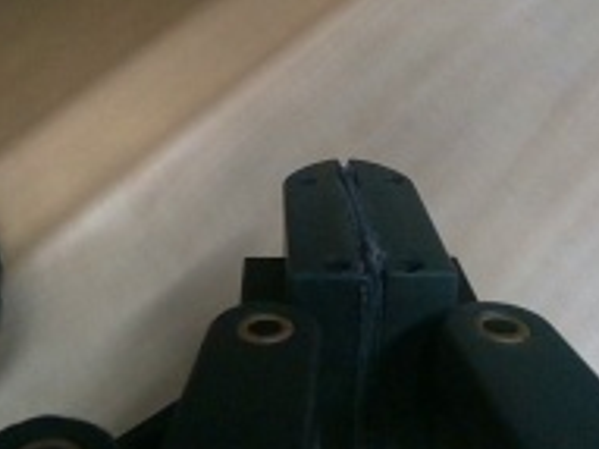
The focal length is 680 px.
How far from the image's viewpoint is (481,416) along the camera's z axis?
6.5cm

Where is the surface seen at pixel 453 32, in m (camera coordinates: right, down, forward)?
(0.041, -0.052, 0.182)

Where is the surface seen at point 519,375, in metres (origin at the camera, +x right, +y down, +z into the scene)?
(0.021, 0.014, 0.067)

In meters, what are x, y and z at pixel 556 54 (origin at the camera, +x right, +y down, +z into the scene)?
(0.067, -0.045, 0.179)

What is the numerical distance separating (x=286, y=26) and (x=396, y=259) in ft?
0.378

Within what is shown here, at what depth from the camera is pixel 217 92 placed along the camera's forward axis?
175mm

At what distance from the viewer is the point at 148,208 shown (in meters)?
0.163

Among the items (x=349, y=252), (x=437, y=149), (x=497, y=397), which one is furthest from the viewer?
(x=437, y=149)

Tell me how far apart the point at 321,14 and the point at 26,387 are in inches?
4.69

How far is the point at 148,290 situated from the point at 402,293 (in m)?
0.089

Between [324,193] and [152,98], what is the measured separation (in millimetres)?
89

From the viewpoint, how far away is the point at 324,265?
82 mm

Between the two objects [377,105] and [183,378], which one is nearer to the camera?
[183,378]

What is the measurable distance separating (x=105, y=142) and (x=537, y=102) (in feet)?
0.358

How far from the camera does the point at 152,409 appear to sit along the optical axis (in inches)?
5.67

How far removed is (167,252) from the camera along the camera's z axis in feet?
0.520

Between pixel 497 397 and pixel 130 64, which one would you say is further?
pixel 130 64

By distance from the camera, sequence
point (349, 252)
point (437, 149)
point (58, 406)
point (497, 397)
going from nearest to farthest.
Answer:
point (497, 397) → point (349, 252) → point (58, 406) → point (437, 149)

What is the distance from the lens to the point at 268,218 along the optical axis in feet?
0.529

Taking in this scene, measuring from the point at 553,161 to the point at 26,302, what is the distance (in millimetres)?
129

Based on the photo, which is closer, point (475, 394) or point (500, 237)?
point (475, 394)

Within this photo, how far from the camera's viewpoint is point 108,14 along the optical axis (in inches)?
7.23

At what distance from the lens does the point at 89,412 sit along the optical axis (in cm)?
14.4
